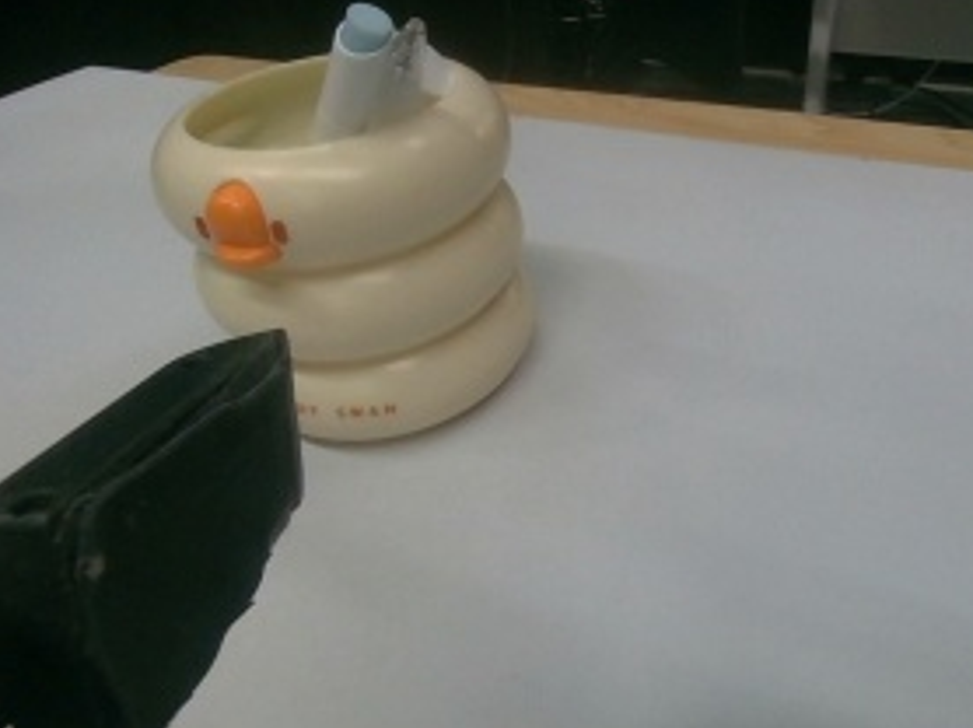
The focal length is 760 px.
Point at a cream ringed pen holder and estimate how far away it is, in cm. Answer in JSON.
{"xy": [358, 232], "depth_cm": 19.6}
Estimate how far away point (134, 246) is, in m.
0.359
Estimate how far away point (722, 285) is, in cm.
30.2
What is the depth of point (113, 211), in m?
0.392
